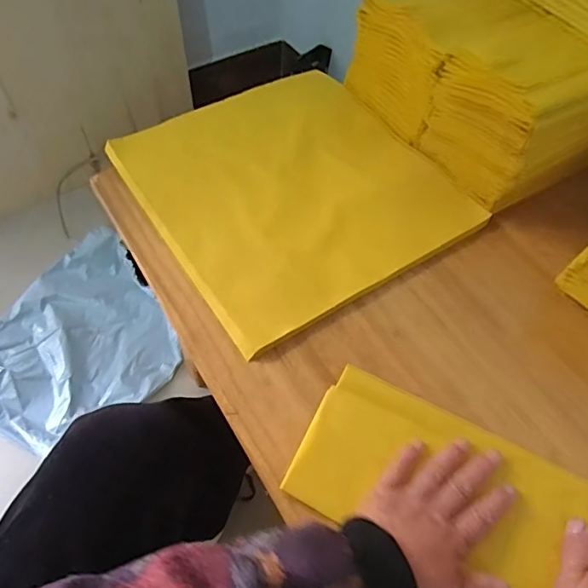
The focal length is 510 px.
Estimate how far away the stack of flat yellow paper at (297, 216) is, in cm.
56.3
